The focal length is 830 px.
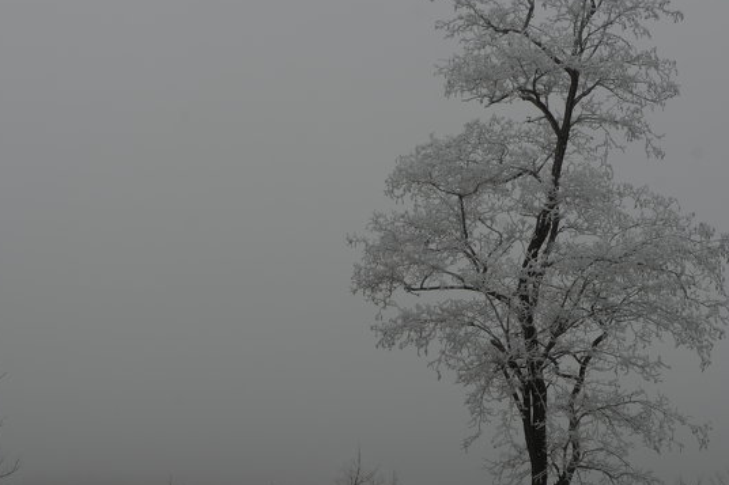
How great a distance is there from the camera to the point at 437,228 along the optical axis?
1396 cm

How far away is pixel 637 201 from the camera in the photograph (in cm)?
1447

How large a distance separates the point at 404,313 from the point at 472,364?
4.73 ft

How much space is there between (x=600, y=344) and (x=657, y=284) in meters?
1.23

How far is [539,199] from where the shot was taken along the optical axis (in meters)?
13.9

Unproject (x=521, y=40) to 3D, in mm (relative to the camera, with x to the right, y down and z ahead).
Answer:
(2580, -3320, 14679)

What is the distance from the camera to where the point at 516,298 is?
1281 centimetres

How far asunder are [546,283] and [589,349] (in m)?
1.23

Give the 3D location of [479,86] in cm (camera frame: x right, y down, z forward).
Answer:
(194, -264, 1499)

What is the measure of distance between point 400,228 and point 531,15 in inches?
172

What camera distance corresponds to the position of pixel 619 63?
14.6 m

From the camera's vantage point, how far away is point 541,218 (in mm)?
14076

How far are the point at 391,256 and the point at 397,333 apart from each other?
4.28 feet

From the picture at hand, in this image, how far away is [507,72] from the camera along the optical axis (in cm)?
1462

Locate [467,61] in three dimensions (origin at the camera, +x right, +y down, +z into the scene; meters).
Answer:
(1.70, -3.02, 14.83)

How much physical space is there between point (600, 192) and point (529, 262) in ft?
5.23

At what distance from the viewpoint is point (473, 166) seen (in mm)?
14185

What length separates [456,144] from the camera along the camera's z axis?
1430cm
